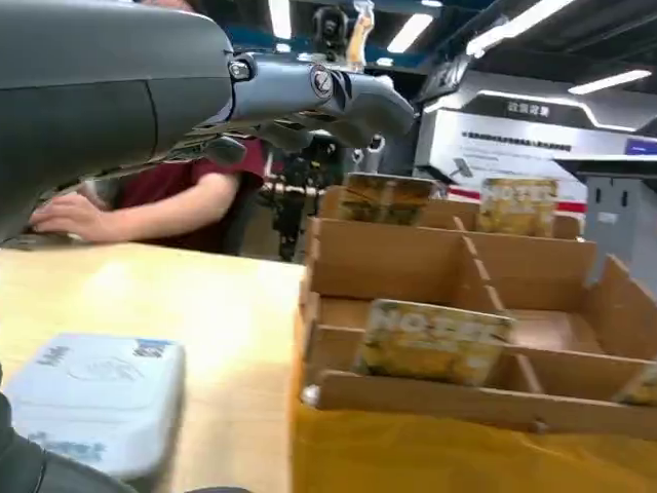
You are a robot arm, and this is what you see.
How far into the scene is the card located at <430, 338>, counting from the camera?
Roughly 165 mm from the viewpoint.
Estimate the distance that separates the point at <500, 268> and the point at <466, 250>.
Looks like 33 mm.
